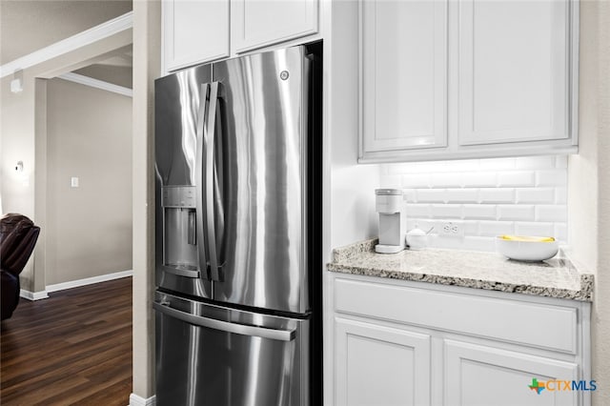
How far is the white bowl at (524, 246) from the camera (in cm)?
156.4
